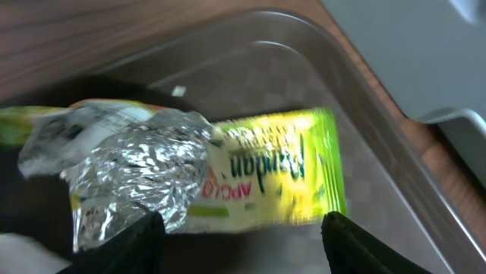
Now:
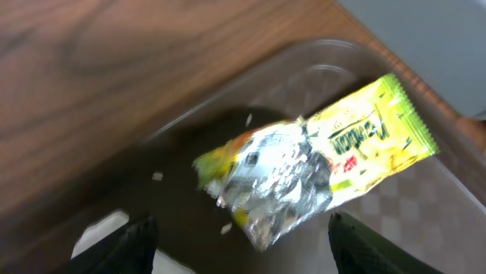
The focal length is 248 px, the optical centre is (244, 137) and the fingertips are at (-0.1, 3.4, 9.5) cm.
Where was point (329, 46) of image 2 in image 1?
[283, 19]
